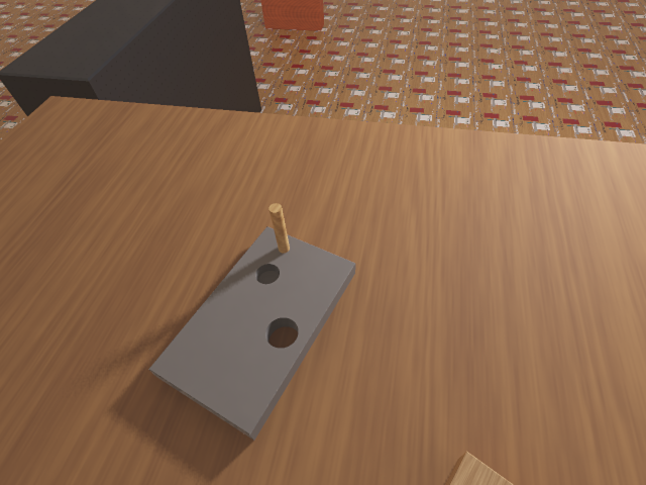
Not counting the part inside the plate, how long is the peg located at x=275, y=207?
approximately 5 cm
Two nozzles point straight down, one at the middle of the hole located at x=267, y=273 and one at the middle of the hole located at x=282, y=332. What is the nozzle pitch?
approximately 5 cm
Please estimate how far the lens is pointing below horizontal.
approximately 52 degrees
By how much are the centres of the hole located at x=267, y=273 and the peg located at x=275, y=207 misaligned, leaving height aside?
approximately 3 cm
